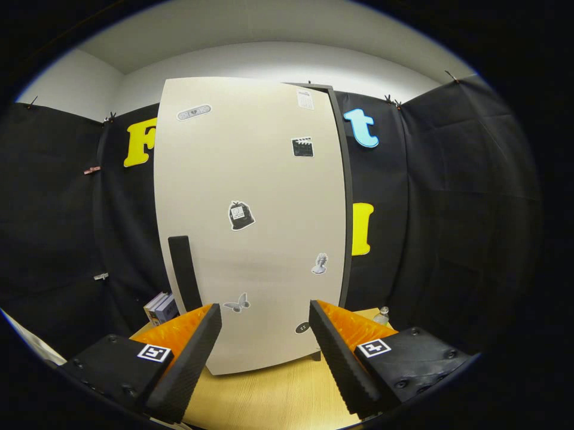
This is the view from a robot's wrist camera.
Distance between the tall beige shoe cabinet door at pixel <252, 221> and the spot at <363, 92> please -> 117.7 centimeters
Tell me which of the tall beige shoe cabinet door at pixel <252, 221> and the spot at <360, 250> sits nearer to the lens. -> The tall beige shoe cabinet door at pixel <252, 221>
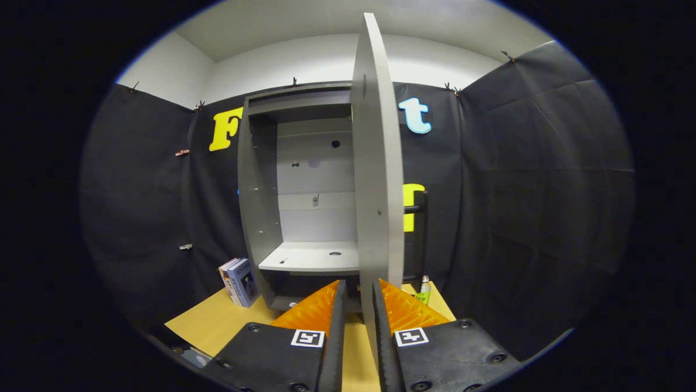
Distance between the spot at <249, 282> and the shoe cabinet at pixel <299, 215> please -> 44.8 centimeters
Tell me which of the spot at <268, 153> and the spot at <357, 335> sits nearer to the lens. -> The spot at <357, 335>
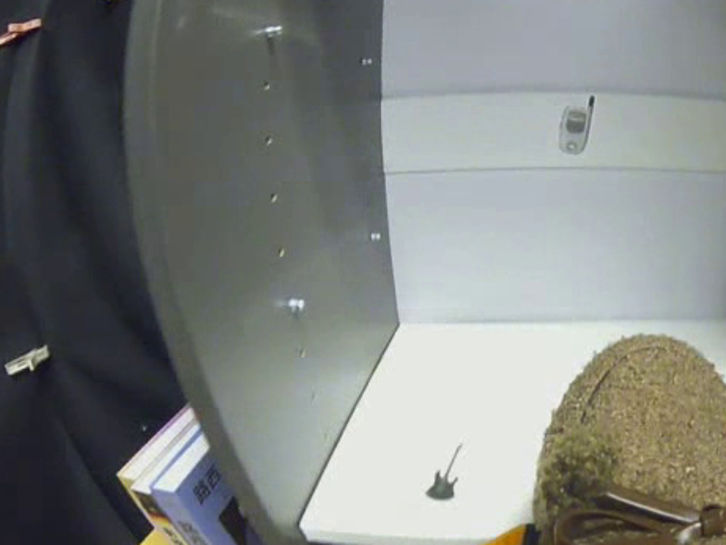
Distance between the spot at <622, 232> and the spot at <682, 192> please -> 6.9 centimeters
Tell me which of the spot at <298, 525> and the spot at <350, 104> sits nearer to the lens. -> The spot at <298, 525>
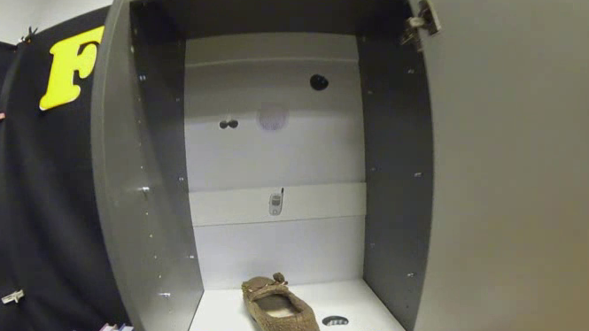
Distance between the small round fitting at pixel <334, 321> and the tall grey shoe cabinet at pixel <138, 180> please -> 37.1 centimeters
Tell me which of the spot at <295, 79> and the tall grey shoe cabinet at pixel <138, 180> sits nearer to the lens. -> The tall grey shoe cabinet at pixel <138, 180>
